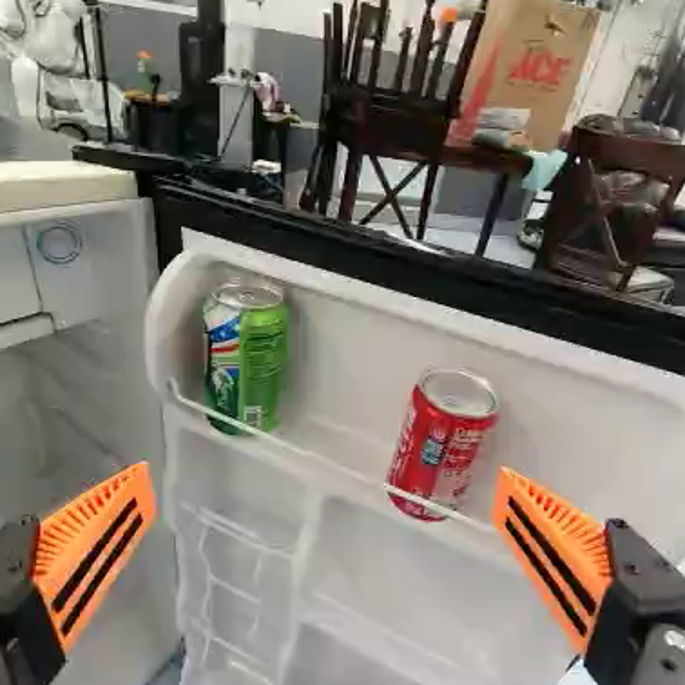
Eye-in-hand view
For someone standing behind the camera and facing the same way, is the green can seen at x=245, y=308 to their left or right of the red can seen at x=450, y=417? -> left
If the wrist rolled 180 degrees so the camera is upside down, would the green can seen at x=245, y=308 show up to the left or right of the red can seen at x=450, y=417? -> right
